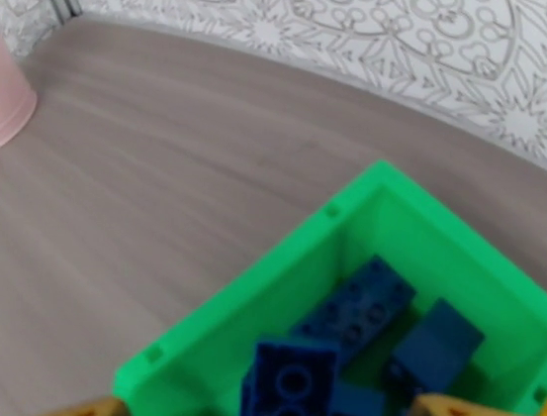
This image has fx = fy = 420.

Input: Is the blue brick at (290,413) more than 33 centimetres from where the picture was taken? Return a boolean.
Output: false
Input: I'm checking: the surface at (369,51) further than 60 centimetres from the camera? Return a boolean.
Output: false
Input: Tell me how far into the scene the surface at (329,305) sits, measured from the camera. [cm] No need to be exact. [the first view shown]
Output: 20 centimetres
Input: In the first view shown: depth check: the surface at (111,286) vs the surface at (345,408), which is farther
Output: the surface at (111,286)
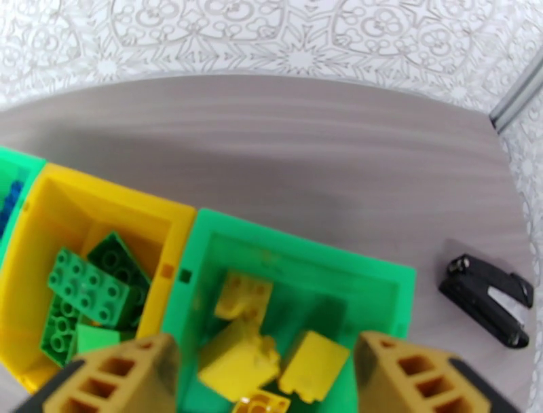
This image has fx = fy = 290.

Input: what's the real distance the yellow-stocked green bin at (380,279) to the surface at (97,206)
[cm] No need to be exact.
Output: 17 centimetres
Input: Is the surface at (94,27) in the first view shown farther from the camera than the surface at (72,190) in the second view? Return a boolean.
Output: true
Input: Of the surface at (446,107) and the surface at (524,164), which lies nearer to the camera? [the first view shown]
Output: the surface at (524,164)
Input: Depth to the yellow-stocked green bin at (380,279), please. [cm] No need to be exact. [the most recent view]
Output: 14 centimetres
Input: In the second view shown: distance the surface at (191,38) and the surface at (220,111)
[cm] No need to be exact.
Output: 10 centimetres
